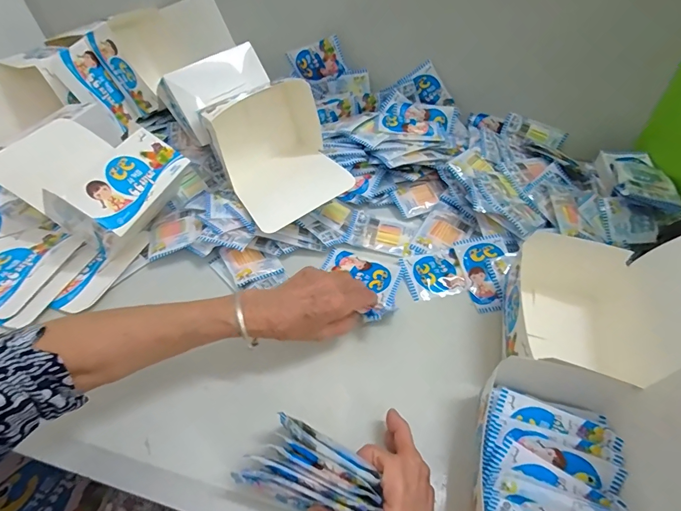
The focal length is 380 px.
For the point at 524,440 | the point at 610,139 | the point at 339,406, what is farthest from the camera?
the point at 610,139

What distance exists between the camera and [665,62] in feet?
2.113

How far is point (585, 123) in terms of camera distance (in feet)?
2.335

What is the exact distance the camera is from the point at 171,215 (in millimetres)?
552

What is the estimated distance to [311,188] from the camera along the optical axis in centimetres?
50.5

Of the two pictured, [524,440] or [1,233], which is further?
[1,233]

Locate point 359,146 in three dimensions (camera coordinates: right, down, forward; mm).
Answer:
(29, -169, 591)

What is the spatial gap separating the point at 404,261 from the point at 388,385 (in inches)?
6.53

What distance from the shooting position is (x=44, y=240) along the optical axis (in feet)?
1.756

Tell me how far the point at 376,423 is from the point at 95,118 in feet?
2.013

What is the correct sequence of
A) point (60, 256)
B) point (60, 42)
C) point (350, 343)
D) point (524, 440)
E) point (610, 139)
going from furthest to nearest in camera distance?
1. point (610, 139)
2. point (60, 42)
3. point (60, 256)
4. point (350, 343)
5. point (524, 440)

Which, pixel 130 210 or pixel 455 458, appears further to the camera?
pixel 130 210

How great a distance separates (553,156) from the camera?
0.573 m

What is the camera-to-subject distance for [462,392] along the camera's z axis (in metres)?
0.401

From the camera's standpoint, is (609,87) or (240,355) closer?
(240,355)

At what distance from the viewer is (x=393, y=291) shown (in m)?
0.476

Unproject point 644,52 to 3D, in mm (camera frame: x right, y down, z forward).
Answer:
(514, -344, 646)

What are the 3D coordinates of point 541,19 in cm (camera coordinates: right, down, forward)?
(34.3, -40.3, 65.2)

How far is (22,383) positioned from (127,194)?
0.792ft

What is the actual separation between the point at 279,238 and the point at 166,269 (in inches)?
6.19

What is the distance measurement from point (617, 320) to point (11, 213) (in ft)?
2.633

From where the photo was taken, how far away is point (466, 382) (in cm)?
40.8

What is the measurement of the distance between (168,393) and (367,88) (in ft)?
1.800
